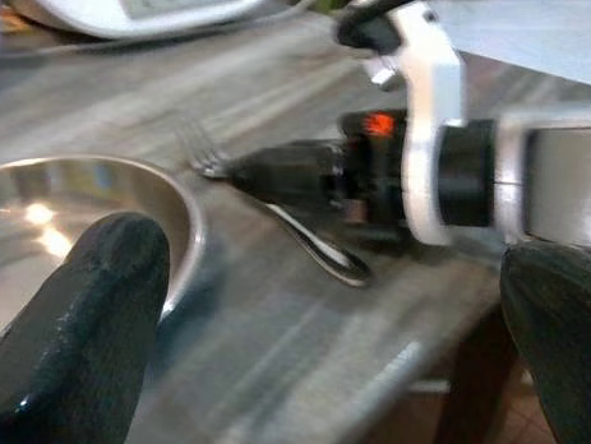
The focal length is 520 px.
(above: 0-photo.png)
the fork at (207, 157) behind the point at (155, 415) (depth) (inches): 5.5
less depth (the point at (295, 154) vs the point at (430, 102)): point at (430, 102)
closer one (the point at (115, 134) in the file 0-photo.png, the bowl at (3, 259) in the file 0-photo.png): bowl at (3, 259) in the file 0-photo.png
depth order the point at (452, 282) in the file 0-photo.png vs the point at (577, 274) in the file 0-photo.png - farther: point at (452, 282) in the file 0-photo.png
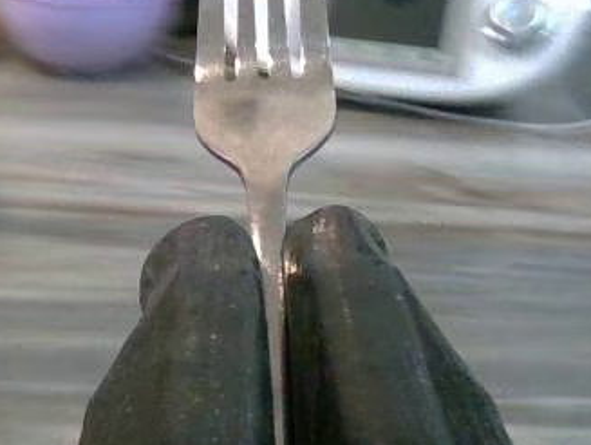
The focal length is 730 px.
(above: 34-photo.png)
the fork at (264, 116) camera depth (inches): 4.8
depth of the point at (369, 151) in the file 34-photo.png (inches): 19.0
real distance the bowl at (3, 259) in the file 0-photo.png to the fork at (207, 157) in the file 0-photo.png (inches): 5.1
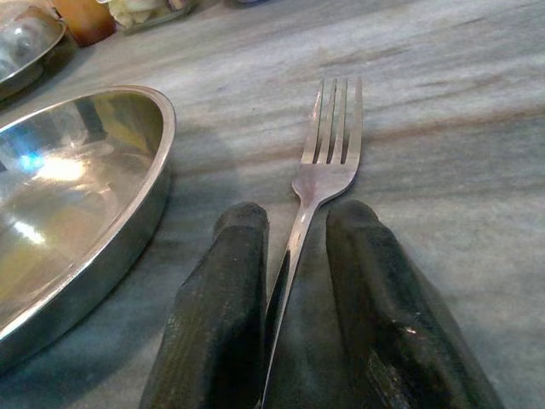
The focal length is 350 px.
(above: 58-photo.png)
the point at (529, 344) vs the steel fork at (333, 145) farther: steel fork at (333, 145)
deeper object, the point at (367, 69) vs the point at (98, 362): point at (367, 69)
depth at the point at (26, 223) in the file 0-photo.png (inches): 10.0
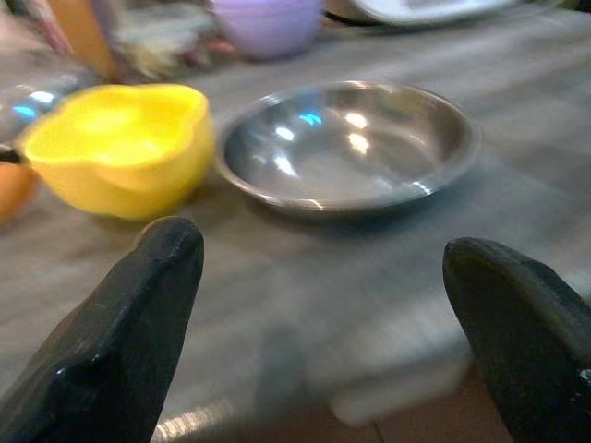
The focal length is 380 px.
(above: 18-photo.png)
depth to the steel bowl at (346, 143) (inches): 10.3
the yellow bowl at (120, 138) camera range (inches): 10.2
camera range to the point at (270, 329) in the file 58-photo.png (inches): 3.4
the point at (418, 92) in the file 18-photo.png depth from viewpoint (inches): 10.1
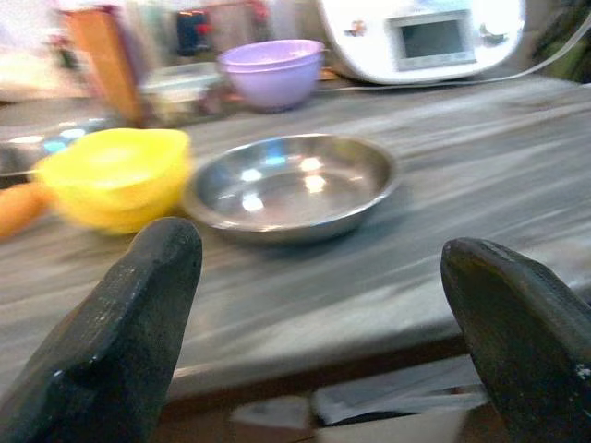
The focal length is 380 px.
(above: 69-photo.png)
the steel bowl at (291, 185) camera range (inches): 12.5
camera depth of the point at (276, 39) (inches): 27.1
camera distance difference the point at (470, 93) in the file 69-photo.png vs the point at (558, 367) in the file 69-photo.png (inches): 17.7
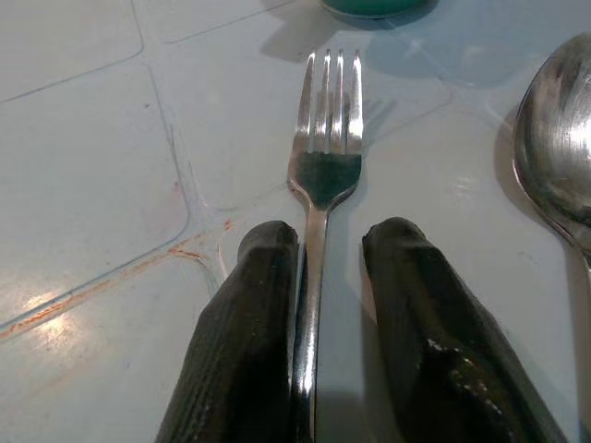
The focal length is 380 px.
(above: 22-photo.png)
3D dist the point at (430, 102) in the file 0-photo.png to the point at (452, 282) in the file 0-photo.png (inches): 3.2
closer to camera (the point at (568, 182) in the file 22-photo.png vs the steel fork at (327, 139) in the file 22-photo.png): point at (568, 182) in the file 22-photo.png
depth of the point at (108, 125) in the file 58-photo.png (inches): 6.8
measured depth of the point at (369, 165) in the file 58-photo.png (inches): 4.7
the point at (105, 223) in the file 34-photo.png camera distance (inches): 13.9
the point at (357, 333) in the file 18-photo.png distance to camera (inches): 6.2
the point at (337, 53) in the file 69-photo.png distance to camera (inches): 22.1
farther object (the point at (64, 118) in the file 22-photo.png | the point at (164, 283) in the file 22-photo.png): point at (64, 118) in the file 22-photo.png
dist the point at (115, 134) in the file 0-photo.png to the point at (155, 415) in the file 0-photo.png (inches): 8.8
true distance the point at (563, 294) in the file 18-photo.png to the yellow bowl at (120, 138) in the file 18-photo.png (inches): 10.5
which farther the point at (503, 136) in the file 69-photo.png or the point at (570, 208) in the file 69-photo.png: point at (503, 136) in the file 69-photo.png
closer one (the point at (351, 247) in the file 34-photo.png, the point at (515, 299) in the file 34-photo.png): point at (351, 247) in the file 34-photo.png
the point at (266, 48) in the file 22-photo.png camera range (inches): 6.3
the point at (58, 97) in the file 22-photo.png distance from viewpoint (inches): 5.9
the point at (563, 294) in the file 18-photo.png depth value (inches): 2.7
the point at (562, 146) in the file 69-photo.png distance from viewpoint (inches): 13.5
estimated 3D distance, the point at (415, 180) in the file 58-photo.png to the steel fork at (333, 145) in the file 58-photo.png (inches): 1.4
